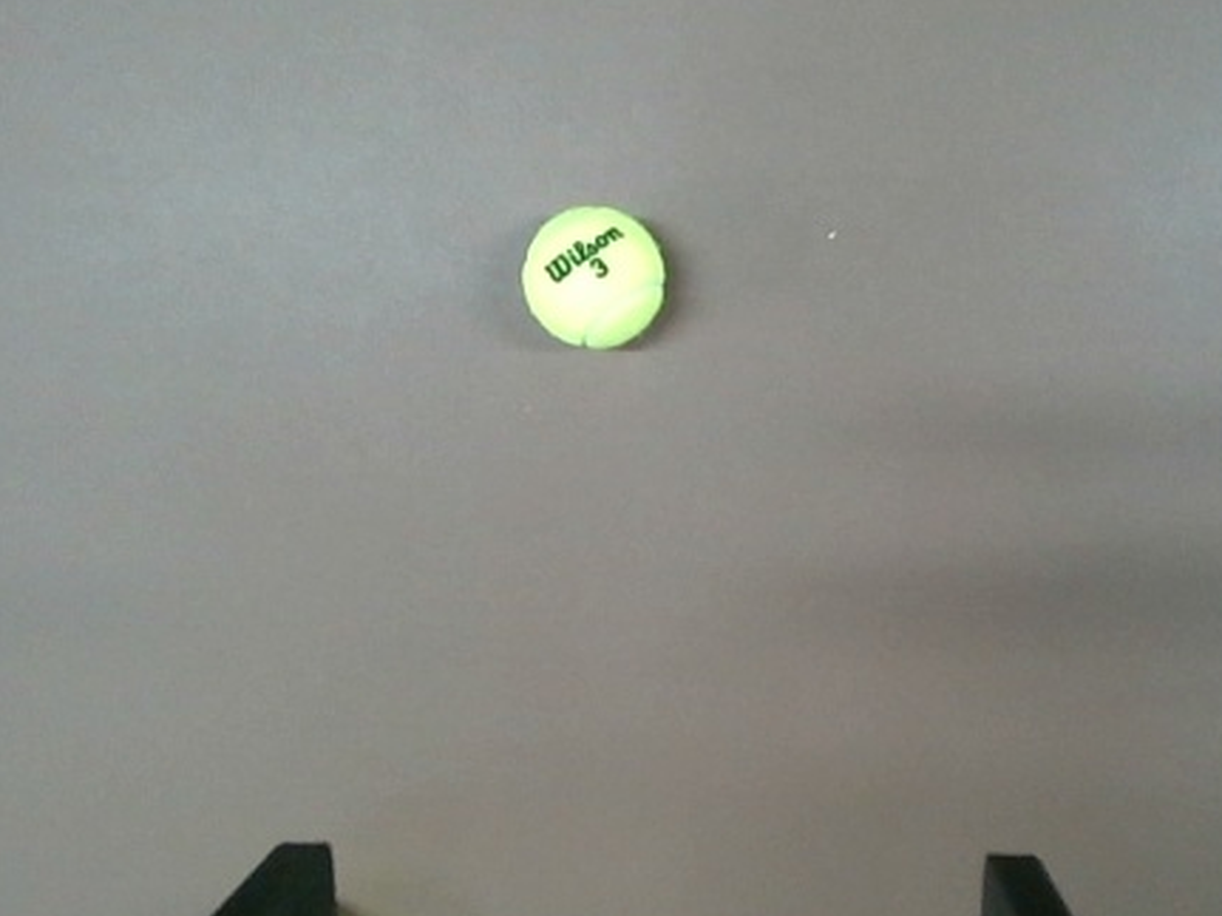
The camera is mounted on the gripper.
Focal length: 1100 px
required jaw opening for the tennis ball at (x=591, y=276) (cm) = 6.8
depth of the tennis ball at (x=591, y=276) (cm) = 51.5
